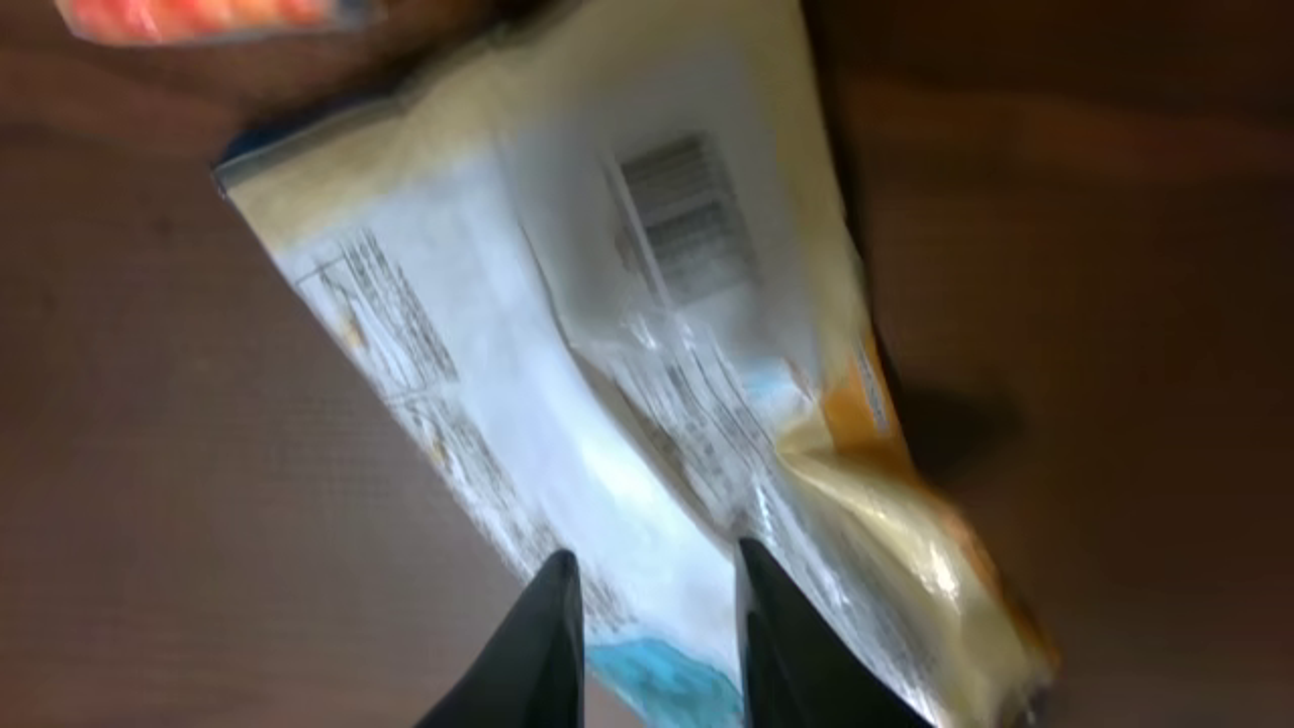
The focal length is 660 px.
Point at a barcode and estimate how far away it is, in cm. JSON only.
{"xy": [676, 178], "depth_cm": 13.8}
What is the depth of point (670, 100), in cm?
13.3
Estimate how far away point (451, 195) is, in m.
0.139
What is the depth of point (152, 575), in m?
0.208
